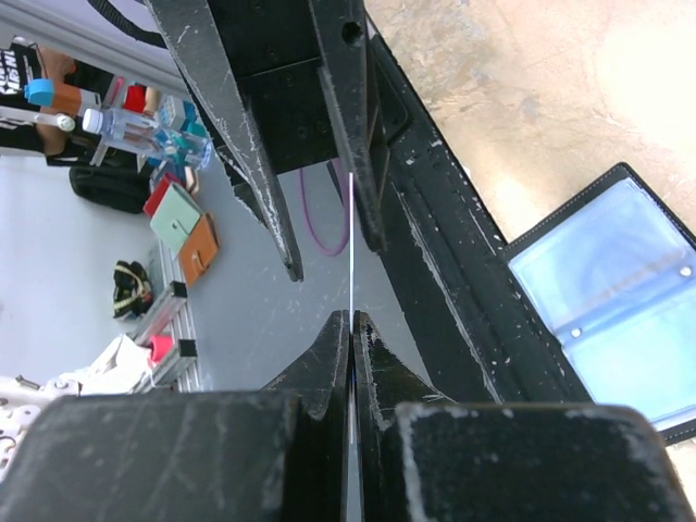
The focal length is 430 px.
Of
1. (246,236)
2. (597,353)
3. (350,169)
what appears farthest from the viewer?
(246,236)

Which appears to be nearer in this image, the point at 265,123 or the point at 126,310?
the point at 265,123

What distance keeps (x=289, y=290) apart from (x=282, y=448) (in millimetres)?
486

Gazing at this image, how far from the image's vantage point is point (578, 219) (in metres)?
0.291

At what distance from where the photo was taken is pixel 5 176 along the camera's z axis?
2.295m

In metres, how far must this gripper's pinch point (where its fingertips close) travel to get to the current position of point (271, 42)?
0.113

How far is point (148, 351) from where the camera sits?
0.793 m

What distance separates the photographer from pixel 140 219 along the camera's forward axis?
274.7 centimetres

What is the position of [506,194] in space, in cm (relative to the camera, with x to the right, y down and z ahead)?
(11.8, -5.8, 33.6)

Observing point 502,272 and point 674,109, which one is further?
point 502,272

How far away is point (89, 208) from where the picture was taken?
2536 millimetres

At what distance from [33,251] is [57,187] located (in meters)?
0.459

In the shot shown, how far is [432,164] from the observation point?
38.8cm

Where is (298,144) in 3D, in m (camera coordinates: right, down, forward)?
(-0.028, -0.059, 0.204)

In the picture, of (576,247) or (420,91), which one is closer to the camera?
(576,247)

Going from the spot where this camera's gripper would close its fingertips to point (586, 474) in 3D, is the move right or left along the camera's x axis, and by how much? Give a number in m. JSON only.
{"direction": "right", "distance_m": 0.018}

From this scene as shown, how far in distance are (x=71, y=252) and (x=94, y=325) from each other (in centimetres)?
43.8

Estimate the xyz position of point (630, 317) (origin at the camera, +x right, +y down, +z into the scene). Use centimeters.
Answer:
(16.7, 3.0, 25.8)

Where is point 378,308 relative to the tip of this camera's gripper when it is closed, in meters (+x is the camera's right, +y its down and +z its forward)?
(0.023, 0.021, 0.260)

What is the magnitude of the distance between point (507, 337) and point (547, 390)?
4.6 cm

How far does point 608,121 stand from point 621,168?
3.6 cm

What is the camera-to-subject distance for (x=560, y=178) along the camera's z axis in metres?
0.307

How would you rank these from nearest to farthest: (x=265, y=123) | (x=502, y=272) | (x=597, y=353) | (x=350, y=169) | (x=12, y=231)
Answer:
(x=350, y=169) → (x=265, y=123) → (x=597, y=353) → (x=502, y=272) → (x=12, y=231)

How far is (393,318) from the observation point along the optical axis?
39.6cm

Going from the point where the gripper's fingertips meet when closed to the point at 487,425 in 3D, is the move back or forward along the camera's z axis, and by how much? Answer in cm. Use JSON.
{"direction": "back", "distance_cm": 11.7}

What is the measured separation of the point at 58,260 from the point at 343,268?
7.934 ft

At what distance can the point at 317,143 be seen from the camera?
206 mm
